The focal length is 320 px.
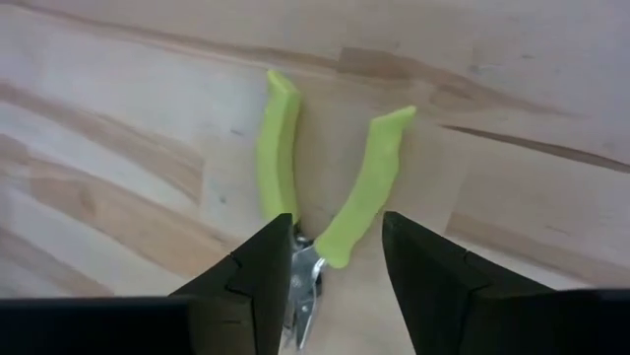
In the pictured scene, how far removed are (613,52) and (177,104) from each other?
0.627ft

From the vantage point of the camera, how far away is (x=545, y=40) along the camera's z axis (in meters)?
0.111

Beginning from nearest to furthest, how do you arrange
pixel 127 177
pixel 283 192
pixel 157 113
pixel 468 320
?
1. pixel 468 320
2. pixel 283 192
3. pixel 157 113
4. pixel 127 177

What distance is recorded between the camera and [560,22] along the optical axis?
0.109 metres

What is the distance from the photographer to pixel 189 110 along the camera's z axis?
7.00 inches

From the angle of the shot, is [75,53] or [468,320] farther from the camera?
[75,53]

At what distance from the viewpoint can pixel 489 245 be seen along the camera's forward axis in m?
0.132

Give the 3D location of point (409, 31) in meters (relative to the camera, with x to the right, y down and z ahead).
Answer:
(0.038, -0.057, 0.127)

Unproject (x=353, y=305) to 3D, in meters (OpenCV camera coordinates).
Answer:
(0.020, 0.066, 0.162)

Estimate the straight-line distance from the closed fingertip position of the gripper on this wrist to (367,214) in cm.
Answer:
2.7

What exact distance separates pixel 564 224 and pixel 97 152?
26.0cm

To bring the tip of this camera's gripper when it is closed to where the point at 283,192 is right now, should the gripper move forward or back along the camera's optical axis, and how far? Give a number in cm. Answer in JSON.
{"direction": "forward", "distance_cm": 3.9}

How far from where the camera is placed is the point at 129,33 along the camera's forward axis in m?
0.183

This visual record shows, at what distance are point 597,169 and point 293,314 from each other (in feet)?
0.471

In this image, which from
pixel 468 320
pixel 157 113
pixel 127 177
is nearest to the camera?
pixel 468 320

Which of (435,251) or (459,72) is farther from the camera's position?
(459,72)

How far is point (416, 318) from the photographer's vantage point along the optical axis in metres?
0.083

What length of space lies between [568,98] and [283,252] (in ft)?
0.369

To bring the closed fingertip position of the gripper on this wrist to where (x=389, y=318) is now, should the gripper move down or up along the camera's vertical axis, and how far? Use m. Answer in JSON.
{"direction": "down", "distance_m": 0.051}

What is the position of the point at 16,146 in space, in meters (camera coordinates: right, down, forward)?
(-0.235, -0.022, 0.251)

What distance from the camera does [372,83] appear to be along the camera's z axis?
0.137m

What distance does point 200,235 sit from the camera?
0.633 feet

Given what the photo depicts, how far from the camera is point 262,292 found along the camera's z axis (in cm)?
6.4

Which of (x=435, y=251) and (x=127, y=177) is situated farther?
(x=127, y=177)

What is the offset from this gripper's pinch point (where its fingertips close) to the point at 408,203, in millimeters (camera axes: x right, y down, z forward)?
(31, -6, 32)

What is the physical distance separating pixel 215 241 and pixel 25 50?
194 mm

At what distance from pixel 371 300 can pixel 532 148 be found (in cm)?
9.7
